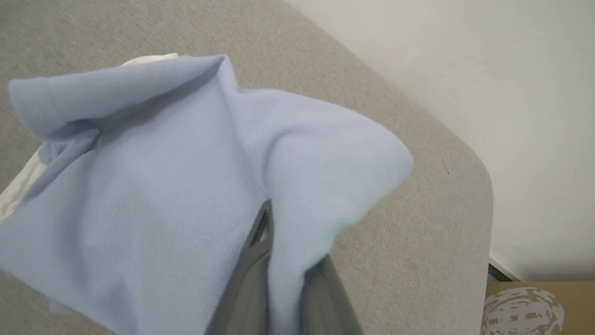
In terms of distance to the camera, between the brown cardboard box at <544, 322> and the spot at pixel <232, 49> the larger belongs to the brown cardboard box at <544, 322>.
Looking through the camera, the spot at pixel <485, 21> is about 38.2 cm away.
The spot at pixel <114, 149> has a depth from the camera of 15.3 cm.
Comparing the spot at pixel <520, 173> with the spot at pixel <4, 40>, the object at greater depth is the spot at pixel <520, 173>.
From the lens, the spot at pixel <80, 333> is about 16.3 cm away.
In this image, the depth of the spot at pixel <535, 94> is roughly 42.0 cm.
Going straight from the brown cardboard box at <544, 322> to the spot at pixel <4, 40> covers 111.2 cm.
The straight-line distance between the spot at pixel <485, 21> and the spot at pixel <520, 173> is 32.8 cm.
